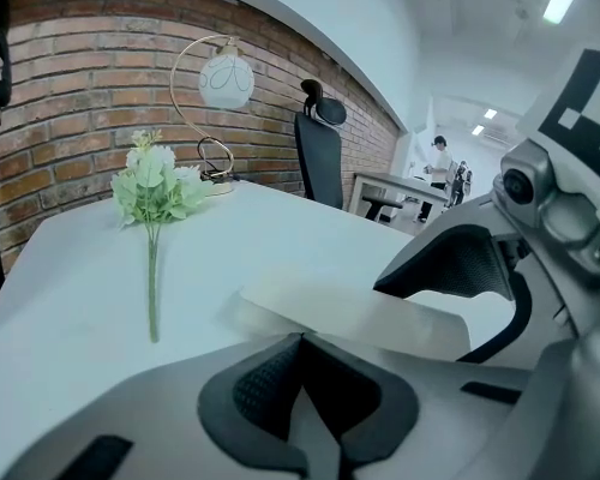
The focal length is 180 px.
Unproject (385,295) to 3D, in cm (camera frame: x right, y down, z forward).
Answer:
(6.8, 4.4, 13.1)

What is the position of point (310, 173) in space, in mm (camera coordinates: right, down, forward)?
(40, -264, 690)

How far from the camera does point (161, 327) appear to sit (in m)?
0.11

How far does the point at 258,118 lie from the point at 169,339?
0.83 meters

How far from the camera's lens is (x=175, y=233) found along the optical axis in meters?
0.23

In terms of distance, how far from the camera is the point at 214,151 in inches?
23.56

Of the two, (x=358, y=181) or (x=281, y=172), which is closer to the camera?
(x=281, y=172)

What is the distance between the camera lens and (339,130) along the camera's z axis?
1149 millimetres

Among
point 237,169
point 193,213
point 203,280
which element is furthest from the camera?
point 237,169

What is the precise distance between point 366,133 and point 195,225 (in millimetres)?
1730

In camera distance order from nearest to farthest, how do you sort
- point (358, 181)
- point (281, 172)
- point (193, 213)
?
point (193, 213), point (281, 172), point (358, 181)

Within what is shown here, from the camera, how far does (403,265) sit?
126 mm

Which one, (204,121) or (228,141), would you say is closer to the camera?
(204,121)

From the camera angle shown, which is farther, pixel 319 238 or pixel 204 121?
pixel 204 121

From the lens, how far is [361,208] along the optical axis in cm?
177.7

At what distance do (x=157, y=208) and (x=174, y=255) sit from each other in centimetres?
11.5

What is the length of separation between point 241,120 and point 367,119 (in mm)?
1292

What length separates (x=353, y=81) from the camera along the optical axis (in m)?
1.04

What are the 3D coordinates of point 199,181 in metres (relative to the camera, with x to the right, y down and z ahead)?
(-0.171, -0.100, 0.280)

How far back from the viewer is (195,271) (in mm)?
169

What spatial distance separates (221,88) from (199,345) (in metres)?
0.47

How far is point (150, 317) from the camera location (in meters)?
0.11

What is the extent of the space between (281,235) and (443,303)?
23.2 centimetres
